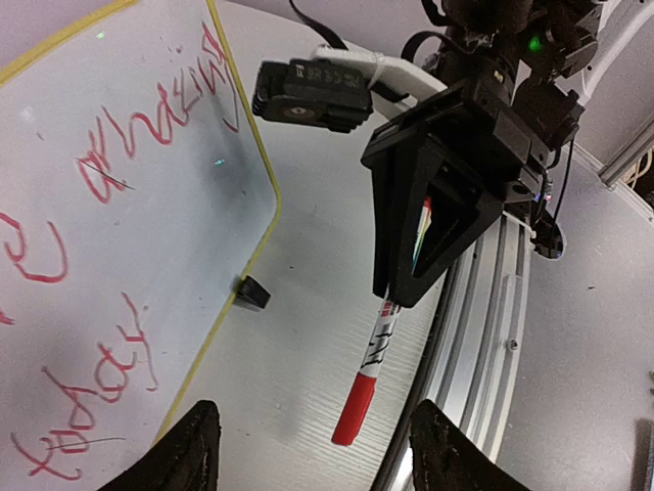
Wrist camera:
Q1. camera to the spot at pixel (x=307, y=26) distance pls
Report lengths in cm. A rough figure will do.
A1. The camera is 58cm from the spot at pixel (x=307, y=26).

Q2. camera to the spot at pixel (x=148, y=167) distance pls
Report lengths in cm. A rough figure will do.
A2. The camera is 16cm from the spot at pixel (x=148, y=167).

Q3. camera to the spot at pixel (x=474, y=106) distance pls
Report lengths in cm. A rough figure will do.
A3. The camera is 13cm from the spot at pixel (x=474, y=106).

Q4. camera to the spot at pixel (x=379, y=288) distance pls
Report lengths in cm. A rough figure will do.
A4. The camera is 17cm from the spot at pixel (x=379, y=288).

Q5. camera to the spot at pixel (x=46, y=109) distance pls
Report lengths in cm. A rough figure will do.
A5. The camera is 11cm from the spot at pixel (x=46, y=109).

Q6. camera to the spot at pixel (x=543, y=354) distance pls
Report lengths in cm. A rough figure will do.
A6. The camera is 30cm from the spot at pixel (x=543, y=354).

